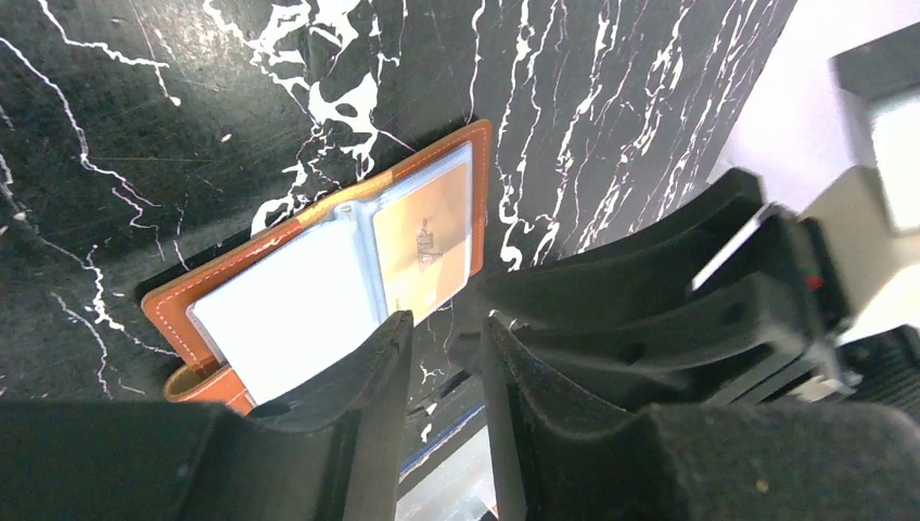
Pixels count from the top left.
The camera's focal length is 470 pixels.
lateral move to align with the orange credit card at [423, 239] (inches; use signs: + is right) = -0.4
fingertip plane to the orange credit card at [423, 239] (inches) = 2.8
